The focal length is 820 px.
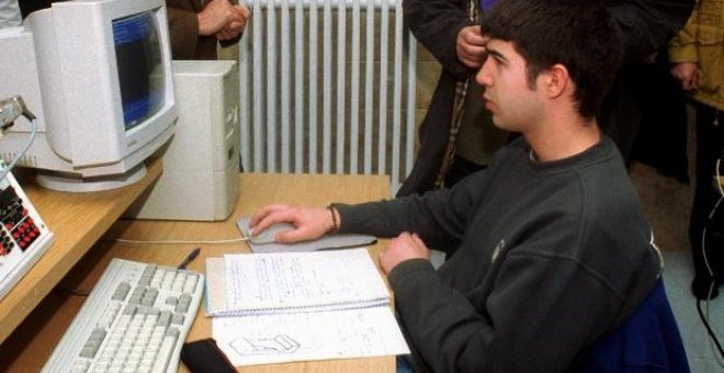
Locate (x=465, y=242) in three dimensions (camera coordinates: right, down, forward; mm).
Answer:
(197, 107, 1563)

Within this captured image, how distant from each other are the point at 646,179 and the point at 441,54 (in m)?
1.50

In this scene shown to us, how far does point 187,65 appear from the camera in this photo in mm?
1814

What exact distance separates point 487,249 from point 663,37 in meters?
1.11

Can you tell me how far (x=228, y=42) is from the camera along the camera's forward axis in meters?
2.49

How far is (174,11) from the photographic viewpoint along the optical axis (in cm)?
228

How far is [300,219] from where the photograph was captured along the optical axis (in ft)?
5.49

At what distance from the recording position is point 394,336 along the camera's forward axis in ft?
4.25

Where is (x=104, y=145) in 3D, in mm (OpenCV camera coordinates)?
(-426, -68, 1365)

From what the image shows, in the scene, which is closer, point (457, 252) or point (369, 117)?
point (457, 252)

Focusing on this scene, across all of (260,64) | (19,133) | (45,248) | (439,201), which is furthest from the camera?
(260,64)

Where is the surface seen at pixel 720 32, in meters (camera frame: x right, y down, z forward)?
(1.20, -0.52, 2.77)

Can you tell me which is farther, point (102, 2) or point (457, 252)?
point (457, 252)

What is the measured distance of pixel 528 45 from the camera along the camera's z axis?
1.38 metres

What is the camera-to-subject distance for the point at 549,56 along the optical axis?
1.36m

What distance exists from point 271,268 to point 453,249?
47cm

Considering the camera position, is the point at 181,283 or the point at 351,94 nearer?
the point at 181,283

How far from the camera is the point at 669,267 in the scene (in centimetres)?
332

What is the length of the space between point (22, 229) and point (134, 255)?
0.51 meters

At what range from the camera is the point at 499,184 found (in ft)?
5.08

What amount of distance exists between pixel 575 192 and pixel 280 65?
7.32ft

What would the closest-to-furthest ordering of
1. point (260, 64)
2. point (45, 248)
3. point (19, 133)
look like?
1. point (45, 248)
2. point (19, 133)
3. point (260, 64)

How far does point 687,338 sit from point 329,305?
5.95 feet
